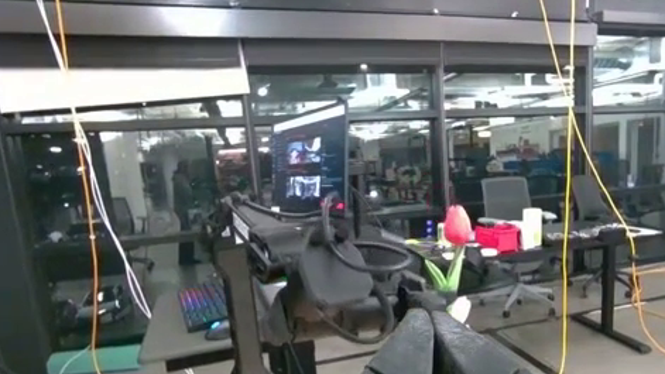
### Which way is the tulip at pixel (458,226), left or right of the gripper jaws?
Looks like right.

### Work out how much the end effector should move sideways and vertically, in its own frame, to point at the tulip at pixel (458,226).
Move 6.7 cm right and 11.3 cm down.

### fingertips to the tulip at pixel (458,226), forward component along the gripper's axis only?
Roughly 43.0 cm ahead of the tips.

